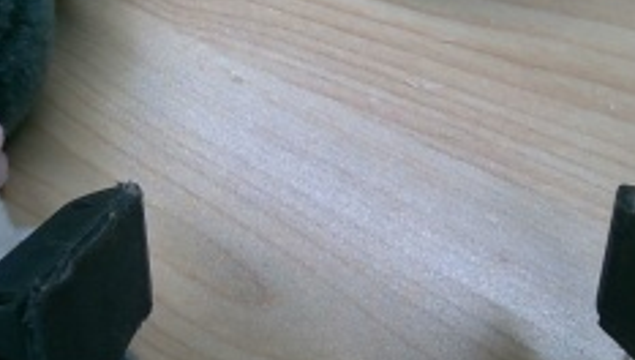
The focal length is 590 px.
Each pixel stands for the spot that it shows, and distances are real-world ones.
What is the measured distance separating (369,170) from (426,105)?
0.02m

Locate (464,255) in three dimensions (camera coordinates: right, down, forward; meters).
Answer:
(0.030, 0.015, 0.121)

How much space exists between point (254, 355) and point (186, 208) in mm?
34

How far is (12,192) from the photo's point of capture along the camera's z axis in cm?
12.4

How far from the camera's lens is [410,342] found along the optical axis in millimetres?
112

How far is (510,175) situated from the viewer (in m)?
0.13

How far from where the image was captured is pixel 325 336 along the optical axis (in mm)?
112

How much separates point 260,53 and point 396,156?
42 millimetres

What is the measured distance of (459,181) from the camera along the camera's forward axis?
0.13 metres

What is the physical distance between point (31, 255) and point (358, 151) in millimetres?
76

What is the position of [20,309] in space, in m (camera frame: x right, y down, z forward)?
(-0.030, 0.013, 0.060)

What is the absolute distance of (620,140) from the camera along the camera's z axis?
134 millimetres

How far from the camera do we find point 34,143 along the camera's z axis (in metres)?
0.13

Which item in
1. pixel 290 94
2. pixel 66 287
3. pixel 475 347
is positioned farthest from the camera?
pixel 290 94

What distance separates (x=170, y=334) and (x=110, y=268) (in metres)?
0.04

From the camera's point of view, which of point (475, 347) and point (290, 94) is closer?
point (475, 347)

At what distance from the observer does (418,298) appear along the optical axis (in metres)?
0.12

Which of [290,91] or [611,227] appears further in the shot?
[290,91]

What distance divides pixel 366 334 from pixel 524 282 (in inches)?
1.34

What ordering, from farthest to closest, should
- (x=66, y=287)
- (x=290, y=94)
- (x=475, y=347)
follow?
(x=290, y=94), (x=475, y=347), (x=66, y=287)

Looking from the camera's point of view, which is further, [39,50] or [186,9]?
[186,9]

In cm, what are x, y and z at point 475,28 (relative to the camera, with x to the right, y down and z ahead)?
(4.0, -3.8, 14.8)

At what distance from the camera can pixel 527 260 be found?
0.12m
